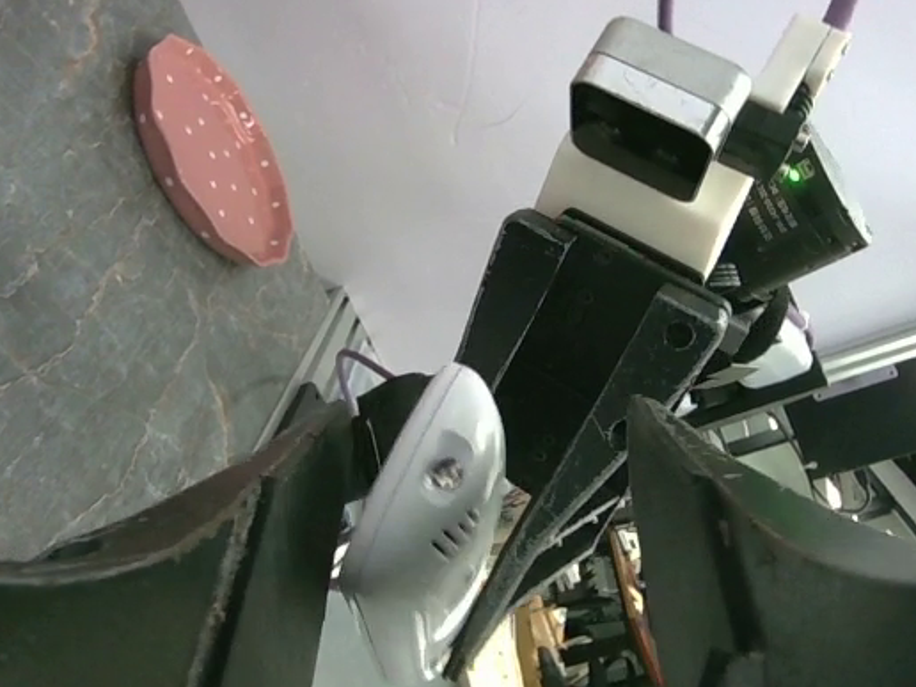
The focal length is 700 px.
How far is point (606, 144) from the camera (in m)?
0.199
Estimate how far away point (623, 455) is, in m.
0.201
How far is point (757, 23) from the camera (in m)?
0.696
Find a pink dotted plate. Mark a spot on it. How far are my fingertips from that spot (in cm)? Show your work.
Where the fingertips would meet: at (486, 416), depth ≈ 14.9 cm
Pink dotted plate: at (208, 150), depth ≈ 56.9 cm
Forward = object depth − fingertip depth = 56.9 − 14.9 = 42.0 cm
Right of the fingertips ≈ -23.5 cm
Down from the fingertips ≈ -16.3 cm
Total distance = √(forward² + right² + down²) = √(42.0² + (-23.5)² + (-16.3)²) = 50.8 cm
